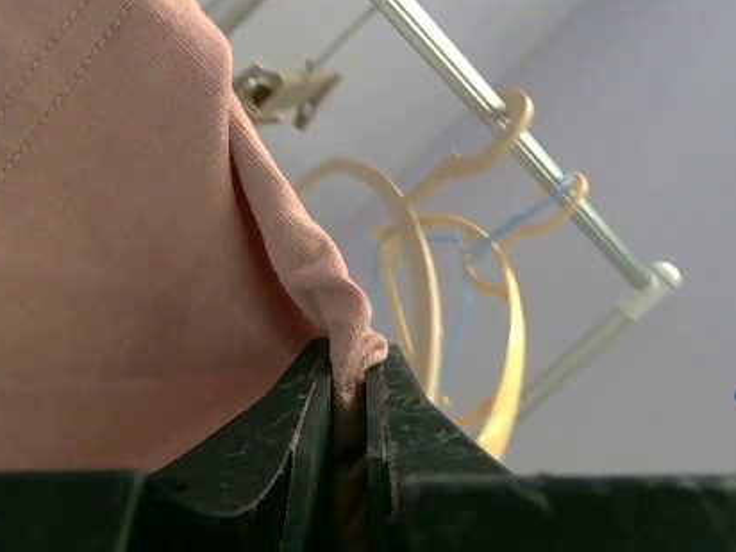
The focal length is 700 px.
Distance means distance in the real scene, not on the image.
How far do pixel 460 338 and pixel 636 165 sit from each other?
29.0 cm

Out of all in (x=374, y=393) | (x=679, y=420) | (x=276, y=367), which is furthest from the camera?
(x=679, y=420)

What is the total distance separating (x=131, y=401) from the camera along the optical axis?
0.448 ft

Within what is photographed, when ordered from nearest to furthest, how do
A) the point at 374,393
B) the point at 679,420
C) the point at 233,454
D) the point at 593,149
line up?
the point at 233,454 < the point at 374,393 < the point at 679,420 < the point at 593,149

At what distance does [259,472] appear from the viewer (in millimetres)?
79

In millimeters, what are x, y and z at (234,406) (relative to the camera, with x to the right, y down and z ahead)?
(-26, 26, 138)

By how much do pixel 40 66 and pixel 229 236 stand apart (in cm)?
4.2

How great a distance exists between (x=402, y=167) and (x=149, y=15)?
83.5 centimetres

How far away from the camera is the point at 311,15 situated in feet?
2.254

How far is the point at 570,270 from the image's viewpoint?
31.35 inches

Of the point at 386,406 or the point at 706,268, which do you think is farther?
the point at 706,268

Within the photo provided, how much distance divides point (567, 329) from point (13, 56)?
28.75 inches

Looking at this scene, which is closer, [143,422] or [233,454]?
[233,454]

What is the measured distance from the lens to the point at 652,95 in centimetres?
79.1

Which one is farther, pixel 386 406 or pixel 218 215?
pixel 218 215

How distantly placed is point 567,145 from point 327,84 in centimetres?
43.5

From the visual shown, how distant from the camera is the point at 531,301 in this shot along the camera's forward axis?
0.815 meters

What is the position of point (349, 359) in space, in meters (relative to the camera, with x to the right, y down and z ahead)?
(-0.003, 0.014, 0.120)

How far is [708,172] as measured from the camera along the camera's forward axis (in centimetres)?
74.0

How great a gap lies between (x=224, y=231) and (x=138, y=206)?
1.6 centimetres

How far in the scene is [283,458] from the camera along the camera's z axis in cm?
8.4

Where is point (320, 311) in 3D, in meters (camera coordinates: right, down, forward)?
(-0.008, 0.006, 0.124)

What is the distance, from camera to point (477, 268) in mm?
594
